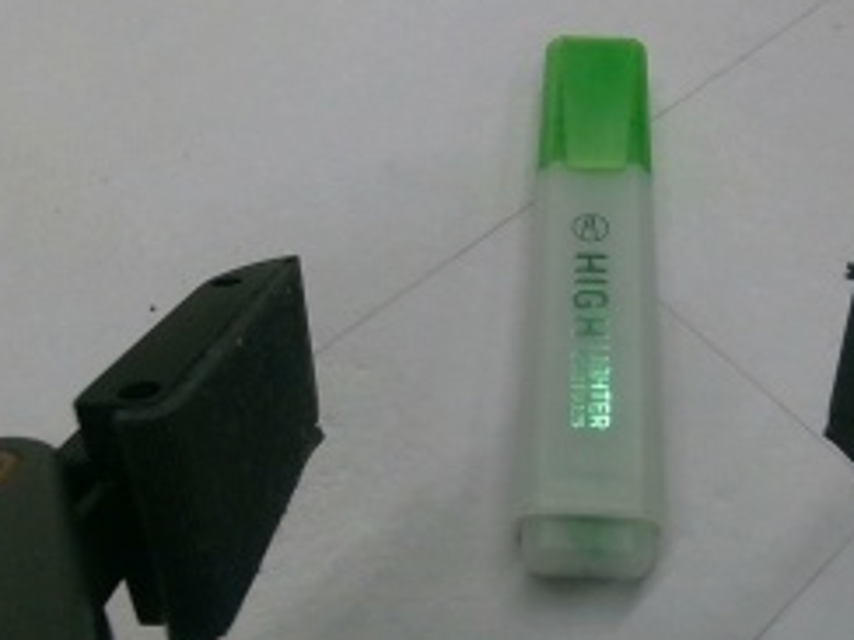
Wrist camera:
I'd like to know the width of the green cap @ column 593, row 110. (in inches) 0.9 in
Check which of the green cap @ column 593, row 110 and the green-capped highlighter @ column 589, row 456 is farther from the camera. the green cap
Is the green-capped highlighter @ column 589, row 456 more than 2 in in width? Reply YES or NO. NO
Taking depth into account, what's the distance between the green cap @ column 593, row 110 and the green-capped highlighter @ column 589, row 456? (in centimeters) 7.9 cm
